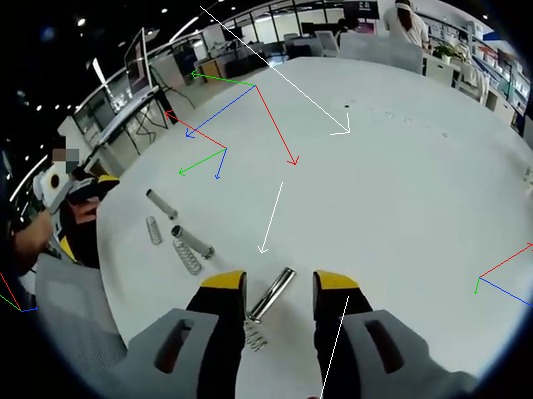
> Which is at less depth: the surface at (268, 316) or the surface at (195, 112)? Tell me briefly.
The surface at (268, 316), by the look of it.
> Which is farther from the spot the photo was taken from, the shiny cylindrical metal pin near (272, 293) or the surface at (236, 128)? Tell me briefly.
The surface at (236, 128) is further away.
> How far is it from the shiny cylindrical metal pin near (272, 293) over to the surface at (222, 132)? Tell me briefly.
About 12.6 in.
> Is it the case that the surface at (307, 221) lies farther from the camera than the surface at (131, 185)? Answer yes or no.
no
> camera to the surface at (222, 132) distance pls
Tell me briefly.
It's 13.6 in away.
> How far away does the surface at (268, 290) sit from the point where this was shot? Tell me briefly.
Roughly 5.7 in.
